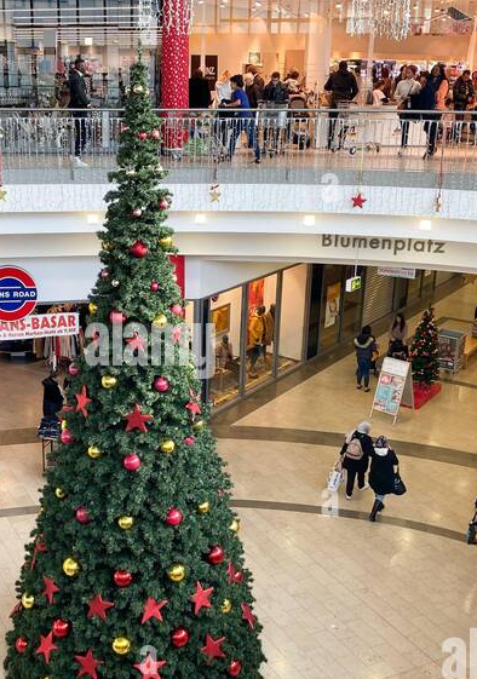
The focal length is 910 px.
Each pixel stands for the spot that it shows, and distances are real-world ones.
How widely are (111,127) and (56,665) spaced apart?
899 cm

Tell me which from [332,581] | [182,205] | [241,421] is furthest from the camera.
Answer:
[241,421]

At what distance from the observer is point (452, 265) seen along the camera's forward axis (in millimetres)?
14787

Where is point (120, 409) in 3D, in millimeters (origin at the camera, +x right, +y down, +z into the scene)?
(-1044, 623, 7856)

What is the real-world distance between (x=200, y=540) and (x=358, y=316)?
14.7 m

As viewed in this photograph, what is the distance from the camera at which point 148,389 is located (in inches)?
312

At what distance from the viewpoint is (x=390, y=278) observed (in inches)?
925

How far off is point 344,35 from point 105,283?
53.4ft

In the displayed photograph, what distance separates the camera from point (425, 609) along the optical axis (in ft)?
35.7

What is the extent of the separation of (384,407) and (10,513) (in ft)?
24.6

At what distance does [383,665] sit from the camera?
9742 mm

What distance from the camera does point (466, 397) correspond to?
18853 mm

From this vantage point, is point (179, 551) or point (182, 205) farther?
point (182, 205)

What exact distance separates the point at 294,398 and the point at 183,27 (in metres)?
7.37

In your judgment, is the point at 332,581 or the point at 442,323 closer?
the point at 332,581

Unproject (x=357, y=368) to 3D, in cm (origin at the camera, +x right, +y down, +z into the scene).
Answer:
(251, 66, 1982)

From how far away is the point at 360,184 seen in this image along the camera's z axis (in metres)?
14.2

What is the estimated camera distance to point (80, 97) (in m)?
15.6

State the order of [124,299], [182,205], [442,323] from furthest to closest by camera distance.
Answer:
[442,323] → [182,205] → [124,299]

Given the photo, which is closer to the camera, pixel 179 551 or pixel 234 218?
pixel 179 551

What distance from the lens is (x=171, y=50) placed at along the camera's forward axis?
17433mm

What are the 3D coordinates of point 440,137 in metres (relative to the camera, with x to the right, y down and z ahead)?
(2.92, -2.94, 13.96)

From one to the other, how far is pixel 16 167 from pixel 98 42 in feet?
19.4
